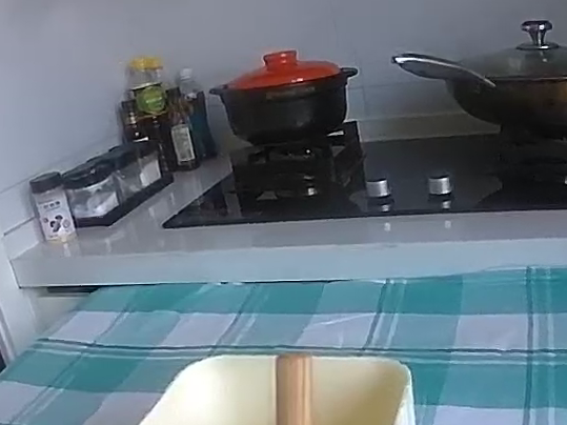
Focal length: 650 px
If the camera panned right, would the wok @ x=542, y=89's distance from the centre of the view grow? no
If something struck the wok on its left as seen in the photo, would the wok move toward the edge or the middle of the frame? the edge
